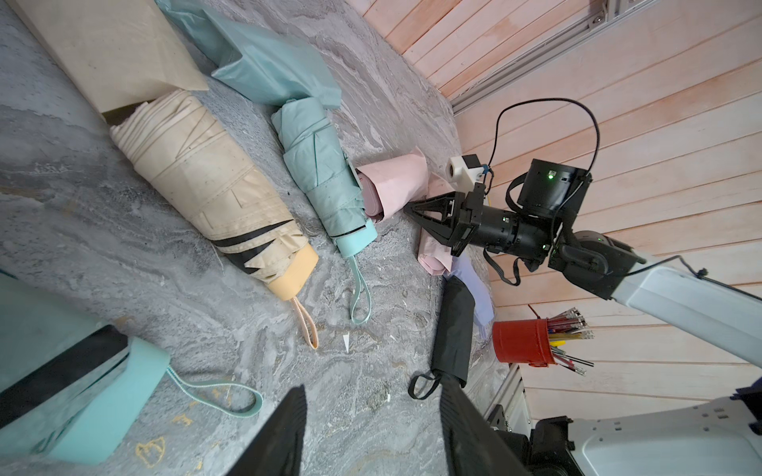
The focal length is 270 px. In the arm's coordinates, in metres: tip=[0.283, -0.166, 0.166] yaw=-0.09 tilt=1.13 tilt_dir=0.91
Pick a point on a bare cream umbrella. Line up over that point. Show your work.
Bare cream umbrella: pixel (178, 146)
Spot straight below the gripper: (212, 379)
Gap right in the picture ≈ -0.063 m
Gap up in the picture ≈ 0.126 m
Picture right, in the arm's axes = (cos(yaw), sin(yaw)) = (cos(-0.09), sin(-0.09)) = (0.996, -0.090)
Picture up, in the arm's axes = (-sin(yaw), cos(yaw)) = (0.090, 0.996)
Move = gap right × picture right + gap up × picture up = -0.063 × (0.996, -0.090) + 0.126 × (0.090, 0.996) = (-0.051, 0.131) m
Target = tip + move = (0.283, -0.166) + (-0.051, 0.131) = (0.232, -0.035) m
Length of the move = √((-0.051)² + 0.131²) = 0.141 m
Lined up before the move (within 0.02 m)? 0.141 ≥ 0.02, so no
